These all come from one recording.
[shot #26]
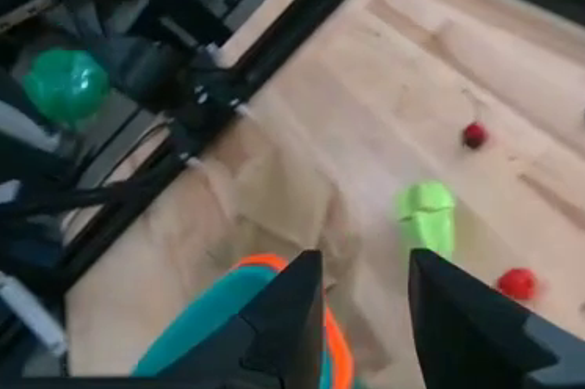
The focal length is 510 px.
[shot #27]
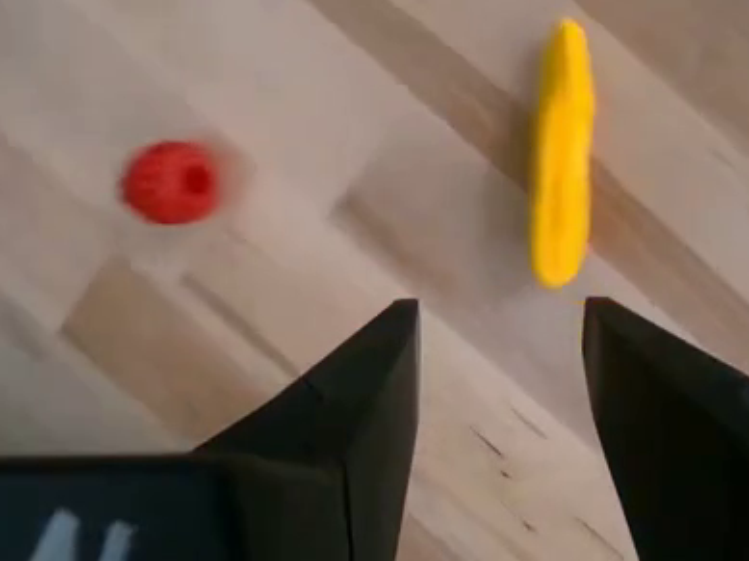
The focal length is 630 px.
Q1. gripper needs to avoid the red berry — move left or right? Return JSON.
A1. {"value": "right"}

